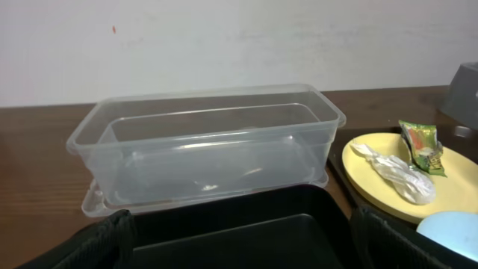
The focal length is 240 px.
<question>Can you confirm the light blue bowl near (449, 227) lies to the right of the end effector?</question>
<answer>Yep</answer>
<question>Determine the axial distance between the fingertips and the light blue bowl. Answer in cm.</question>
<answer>9.6</answer>
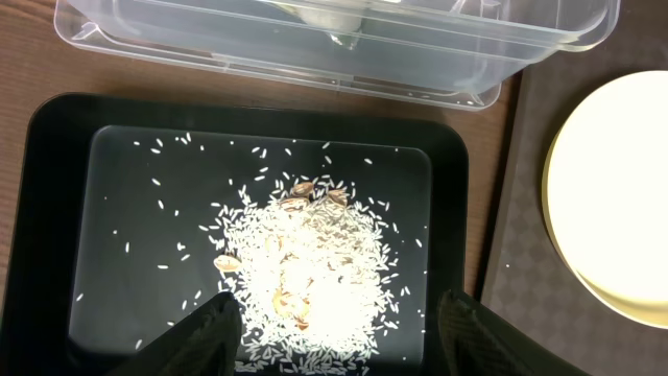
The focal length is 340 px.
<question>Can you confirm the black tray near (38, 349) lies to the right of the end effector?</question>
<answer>Nope</answer>
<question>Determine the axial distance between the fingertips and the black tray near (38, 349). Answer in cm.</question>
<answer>7.4</answer>
